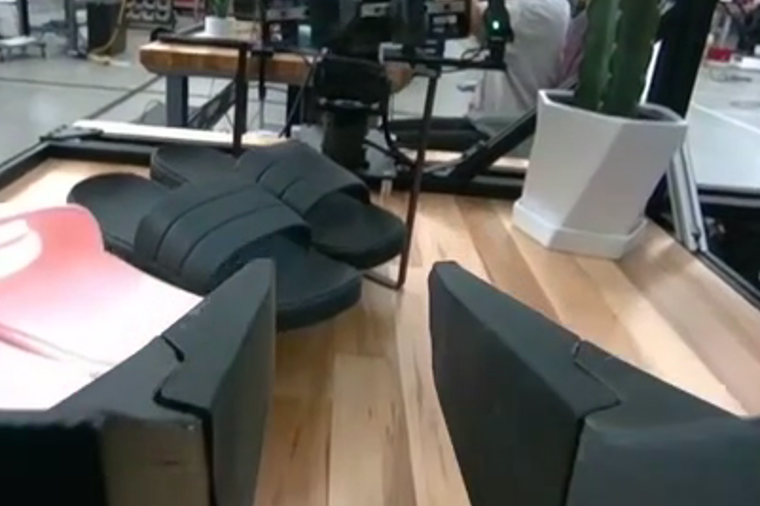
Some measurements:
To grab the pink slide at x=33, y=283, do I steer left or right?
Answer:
left
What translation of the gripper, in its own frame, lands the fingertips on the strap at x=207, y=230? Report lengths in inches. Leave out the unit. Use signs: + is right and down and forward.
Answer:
(-2.7, 3.8, 9.5)
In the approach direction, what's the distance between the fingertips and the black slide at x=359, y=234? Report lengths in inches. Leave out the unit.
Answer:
12.0
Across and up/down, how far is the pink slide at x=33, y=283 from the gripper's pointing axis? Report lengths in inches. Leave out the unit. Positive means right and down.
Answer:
(-6.2, 4.2)
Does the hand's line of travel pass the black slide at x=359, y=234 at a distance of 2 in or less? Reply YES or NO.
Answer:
NO
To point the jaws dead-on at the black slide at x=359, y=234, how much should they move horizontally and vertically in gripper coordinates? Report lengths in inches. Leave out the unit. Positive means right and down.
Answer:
(1.1, 5.0)
